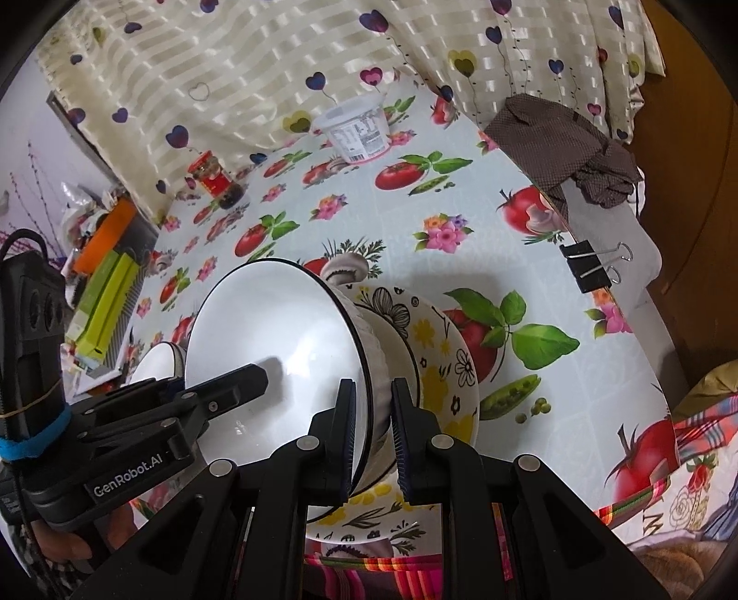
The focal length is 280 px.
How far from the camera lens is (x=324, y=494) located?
0.211 ft

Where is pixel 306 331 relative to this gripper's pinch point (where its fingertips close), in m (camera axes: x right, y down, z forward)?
(-0.036, -0.027, 0.029)

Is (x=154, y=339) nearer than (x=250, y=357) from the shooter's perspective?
No

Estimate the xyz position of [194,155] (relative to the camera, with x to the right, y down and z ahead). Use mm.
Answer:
(-442, -404, 542)

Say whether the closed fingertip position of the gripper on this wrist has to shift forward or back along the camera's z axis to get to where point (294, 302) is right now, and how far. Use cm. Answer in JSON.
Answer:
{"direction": "forward", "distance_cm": 2.3}

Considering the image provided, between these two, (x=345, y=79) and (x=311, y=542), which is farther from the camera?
(x=345, y=79)

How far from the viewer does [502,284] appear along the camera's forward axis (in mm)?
212

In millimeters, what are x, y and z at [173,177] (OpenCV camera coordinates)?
(-544, -381, 586)

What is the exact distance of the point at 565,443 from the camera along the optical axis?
0.14 m

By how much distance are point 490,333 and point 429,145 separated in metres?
0.31

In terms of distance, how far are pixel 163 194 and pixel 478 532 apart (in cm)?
90.4

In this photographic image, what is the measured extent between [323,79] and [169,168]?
468 millimetres

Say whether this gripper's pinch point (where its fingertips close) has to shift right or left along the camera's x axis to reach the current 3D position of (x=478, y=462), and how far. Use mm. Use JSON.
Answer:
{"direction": "right", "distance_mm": 29}

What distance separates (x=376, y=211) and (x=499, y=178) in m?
0.15

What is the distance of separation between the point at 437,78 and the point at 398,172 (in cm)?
31.8

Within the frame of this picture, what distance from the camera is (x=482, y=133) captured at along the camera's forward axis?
29.3 centimetres

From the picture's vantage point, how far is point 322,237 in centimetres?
33.6

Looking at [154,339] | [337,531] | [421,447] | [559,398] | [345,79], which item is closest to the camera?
[421,447]

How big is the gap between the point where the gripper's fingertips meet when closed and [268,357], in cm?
7.3

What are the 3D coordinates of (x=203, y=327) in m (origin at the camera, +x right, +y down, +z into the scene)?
(-0.098, 0.008, 0.148)

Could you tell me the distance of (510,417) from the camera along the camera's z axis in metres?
0.16

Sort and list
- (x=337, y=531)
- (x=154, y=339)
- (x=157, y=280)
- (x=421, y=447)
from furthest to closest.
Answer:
(x=157, y=280), (x=154, y=339), (x=337, y=531), (x=421, y=447)

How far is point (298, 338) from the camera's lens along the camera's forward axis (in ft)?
0.53

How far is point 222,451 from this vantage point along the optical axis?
0.422 ft

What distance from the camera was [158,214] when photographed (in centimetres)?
57.9

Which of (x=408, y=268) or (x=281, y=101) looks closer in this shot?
(x=408, y=268)

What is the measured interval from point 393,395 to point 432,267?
16.8 centimetres
